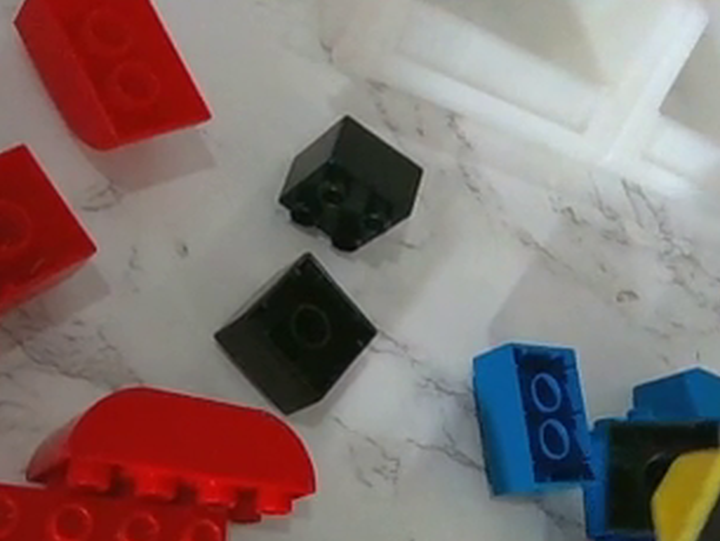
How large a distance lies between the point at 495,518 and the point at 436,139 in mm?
142

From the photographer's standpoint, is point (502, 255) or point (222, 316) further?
point (502, 255)

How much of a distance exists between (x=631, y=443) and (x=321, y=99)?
159mm

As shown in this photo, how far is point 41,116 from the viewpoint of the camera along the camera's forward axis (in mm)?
259

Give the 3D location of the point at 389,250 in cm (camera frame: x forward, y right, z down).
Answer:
(31.7, 1.0, -0.7)

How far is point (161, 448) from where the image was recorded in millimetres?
212

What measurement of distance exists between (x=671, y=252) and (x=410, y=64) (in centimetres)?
18.0

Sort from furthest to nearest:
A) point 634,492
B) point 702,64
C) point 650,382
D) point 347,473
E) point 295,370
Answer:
point 702,64 > point 650,382 > point 634,492 > point 347,473 > point 295,370

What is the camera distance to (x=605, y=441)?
0.315 meters

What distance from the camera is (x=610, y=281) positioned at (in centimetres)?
38.4

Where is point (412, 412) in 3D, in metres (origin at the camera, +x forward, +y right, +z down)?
(0.298, 0.017, 0.046)

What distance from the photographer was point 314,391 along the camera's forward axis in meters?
0.251

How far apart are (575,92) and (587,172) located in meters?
0.069

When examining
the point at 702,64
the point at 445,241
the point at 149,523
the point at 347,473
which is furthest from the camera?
the point at 702,64

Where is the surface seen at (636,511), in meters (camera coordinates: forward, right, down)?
(0.304, 0.094, 0.082)

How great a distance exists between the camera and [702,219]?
44.4cm

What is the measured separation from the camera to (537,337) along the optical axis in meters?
0.346

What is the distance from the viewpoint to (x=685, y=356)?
1.300 ft

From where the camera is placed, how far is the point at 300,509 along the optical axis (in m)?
0.262

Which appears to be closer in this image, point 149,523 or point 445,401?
point 149,523

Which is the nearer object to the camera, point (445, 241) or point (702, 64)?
point (445, 241)

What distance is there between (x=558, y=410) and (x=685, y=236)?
0.518 feet
